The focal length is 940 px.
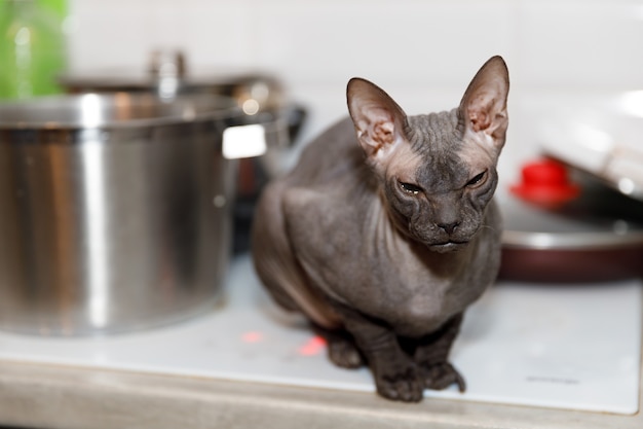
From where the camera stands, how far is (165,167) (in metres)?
0.95

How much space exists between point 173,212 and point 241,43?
0.49 meters

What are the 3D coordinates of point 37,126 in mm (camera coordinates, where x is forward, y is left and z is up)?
(898, 273, 85)

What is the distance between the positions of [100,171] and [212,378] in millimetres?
232

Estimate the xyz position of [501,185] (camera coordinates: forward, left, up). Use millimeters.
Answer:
(1206, -232, 37)

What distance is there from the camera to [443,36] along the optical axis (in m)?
1.27

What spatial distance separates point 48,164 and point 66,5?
63 centimetres

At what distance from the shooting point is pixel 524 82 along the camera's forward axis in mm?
1258

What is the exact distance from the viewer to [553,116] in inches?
49.6

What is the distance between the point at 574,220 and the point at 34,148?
612 mm

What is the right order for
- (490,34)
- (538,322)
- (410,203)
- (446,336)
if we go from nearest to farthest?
(410,203), (446,336), (538,322), (490,34)

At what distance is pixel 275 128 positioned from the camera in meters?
1.12

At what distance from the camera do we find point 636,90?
3.94 feet

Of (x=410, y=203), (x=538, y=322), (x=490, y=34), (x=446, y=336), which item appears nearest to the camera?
(x=410, y=203)

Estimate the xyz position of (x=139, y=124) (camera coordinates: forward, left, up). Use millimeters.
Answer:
(906, 177, 87)

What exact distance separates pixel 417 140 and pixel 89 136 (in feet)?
1.18

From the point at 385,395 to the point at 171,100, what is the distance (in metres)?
0.48

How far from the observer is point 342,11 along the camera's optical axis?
1.31m

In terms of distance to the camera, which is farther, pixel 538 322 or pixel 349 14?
pixel 349 14

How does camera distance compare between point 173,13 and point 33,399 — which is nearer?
point 33,399

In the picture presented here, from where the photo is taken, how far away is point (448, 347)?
0.83 m

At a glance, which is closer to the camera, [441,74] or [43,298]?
[43,298]

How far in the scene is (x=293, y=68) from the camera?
1.36 metres
